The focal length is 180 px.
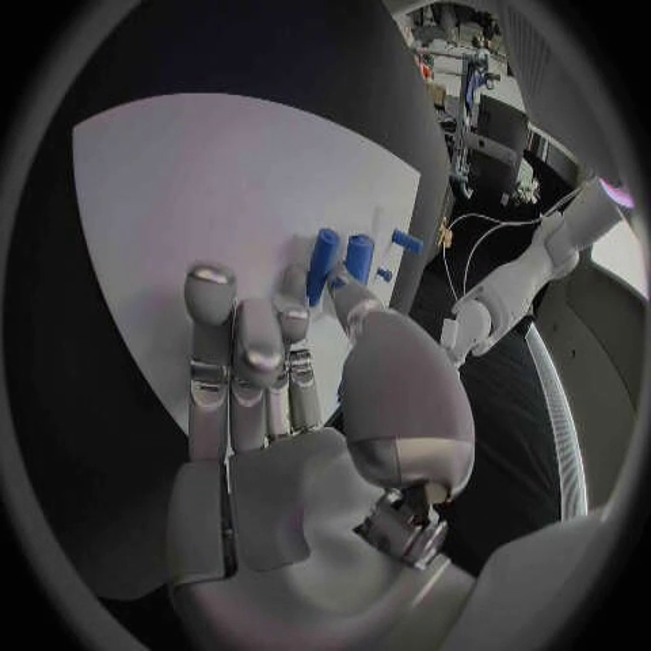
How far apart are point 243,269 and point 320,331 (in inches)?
4.47

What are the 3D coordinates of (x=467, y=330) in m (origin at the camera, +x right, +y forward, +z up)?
(0.301, 0.309, -0.009)

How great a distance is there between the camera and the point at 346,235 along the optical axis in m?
0.17

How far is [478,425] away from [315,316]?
4.242 feet

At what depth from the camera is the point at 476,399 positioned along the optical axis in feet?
3.16

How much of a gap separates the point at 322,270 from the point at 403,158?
200mm

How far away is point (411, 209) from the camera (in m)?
0.28

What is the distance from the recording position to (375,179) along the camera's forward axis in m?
0.16

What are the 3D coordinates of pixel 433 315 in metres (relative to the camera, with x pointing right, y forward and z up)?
(1.154, 1.693, 0.078)

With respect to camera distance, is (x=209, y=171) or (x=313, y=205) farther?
(x=313, y=205)

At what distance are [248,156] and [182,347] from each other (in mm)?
93

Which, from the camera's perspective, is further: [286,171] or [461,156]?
[461,156]

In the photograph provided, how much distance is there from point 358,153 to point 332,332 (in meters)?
0.16

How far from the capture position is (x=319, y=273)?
13.3 cm

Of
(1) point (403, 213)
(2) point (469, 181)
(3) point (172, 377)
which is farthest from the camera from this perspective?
(2) point (469, 181)

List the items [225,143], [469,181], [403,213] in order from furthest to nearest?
1. [469,181]
2. [403,213]
3. [225,143]

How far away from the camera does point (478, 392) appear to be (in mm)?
1001

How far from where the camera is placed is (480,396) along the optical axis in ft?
3.21

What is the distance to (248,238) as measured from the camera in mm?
96

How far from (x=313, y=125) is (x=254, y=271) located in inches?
3.49

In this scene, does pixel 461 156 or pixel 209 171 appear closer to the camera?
pixel 209 171

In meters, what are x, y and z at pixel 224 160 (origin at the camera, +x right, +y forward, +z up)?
(-0.048, 0.067, 0.064)

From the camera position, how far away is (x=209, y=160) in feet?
0.20
